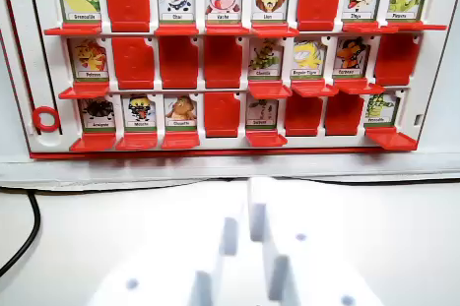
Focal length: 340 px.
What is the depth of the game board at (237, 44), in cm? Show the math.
Actual span ≈ 31.1 cm
Endpoints: (4, 44), (443, 44)
Apparent span = 443 - 4 = 439 px
Depth = focal length * actual span / apparent span = 340 * 31.1 / 439 = 24.1 cm
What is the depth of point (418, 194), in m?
0.29
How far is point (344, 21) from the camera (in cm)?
24.3
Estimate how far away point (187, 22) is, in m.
0.24
